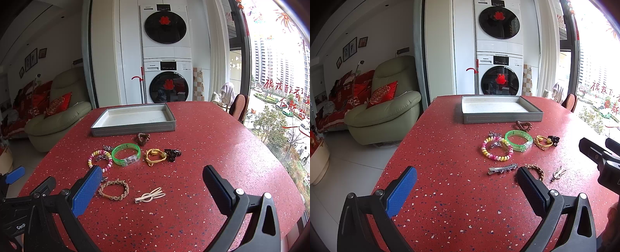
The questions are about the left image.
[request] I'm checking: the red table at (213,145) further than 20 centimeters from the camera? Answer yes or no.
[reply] yes
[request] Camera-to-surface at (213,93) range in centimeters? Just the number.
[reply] 100.6
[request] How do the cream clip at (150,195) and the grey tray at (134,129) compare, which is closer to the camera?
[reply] cream clip
